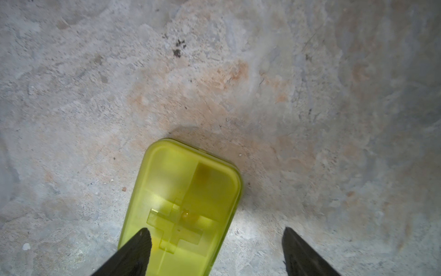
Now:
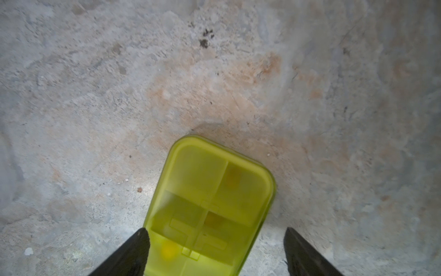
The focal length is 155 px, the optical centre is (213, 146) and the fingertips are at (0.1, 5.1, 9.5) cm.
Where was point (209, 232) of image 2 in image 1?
[184, 227]
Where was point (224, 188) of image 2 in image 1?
[196, 187]
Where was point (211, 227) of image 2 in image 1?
[186, 223]
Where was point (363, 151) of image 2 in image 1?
[328, 150]
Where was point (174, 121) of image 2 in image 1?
[153, 125]
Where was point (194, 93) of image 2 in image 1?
[170, 99]
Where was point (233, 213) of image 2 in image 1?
[206, 209]
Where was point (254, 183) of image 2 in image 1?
[223, 181]
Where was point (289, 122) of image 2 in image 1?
[258, 124]
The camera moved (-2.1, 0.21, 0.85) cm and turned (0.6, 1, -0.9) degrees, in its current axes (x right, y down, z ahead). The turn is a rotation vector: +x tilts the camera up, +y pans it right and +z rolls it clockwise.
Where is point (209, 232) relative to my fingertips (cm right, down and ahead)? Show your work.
In image 1: (184, 227)
Lens distortion: small
Corrected for the turn = (184, 227) rotated by (-0.6, -1, 0.9) degrees = (180, 229)
Shift in x = 180 - 209 = -29 px
Pixels from centre = 180 - 213 = -33 px
Depth = (focal length * move right - pixels from centre * move ahead) / shift = (155 * (-2.1) - (-33) * 0.85) / (-29) = (-325.5 - (-28.05)) / (-29) = -297.45 / (-29) = 10.3 cm
Right of the camera ~ -0.3 cm
Down from the camera ~ 5.3 cm
Offset = (right, down, depth) - fingertips = (-0.3, 5.3, 10.3) - (0.1, 5.1, 9.5) = (-0.4, 0.2, 0.8) cm
Would closing now pinch that exact spot? maybe
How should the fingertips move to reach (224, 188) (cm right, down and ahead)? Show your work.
In image 1: (196, 187)
Lens distortion: small
Corrected for the turn = (196, 187) rotated by (-0.6, -1, 0.9) degrees = (193, 189)
Shift in x = 193 - 224 = -31 px
Pixels from centre = 193 - 213 = -20 px
Depth = (focal length * move right - pixels from centre * move ahead) / shift = (155 * (-2.1) - (-20) * 0.85) / (-31) = (-325.5 - (-17)) / (-31) = -308.5 / (-31) = 10.0 cm
Right of the camera ~ 0.7 cm
Down from the camera ~ 2.5 cm
Offset = (right, down, depth) - fingertips = (0.7, 2.5, 10.0) - (0.1, 5.1, 9.5) = (0.6, -2.6, 0.5) cm
Would closing now pinch that exact spot? no
